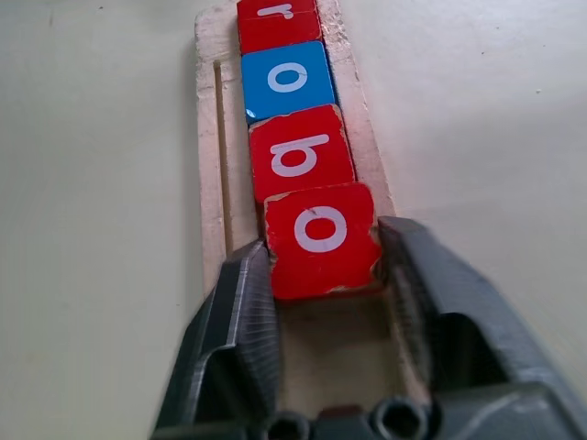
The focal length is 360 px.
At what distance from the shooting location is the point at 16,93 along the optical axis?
0.509 feet

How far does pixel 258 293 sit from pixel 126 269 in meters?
0.057

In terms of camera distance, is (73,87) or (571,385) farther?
(73,87)

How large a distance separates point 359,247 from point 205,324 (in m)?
0.043

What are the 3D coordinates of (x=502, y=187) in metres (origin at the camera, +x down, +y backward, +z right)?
(-0.011, -0.119, 0.071)

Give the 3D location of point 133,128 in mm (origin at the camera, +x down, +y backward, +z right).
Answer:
(-35, -137, -59)

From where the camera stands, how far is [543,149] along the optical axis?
0.120 m

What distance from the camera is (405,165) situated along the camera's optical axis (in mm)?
124

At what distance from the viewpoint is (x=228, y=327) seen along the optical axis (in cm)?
6.5

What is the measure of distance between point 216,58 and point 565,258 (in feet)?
0.456

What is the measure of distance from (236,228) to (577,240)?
0.105 m

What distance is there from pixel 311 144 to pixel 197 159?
0.042m

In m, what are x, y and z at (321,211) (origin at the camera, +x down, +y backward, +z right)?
(-0.002, -0.096, 0.009)

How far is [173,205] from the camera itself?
123 millimetres

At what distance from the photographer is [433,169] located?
0.404 ft

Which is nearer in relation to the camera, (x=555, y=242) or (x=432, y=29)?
(x=555, y=242)

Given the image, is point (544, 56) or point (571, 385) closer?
point (571, 385)

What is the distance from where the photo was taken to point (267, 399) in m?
0.070

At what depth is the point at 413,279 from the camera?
6.9cm

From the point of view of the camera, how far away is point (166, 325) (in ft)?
0.353
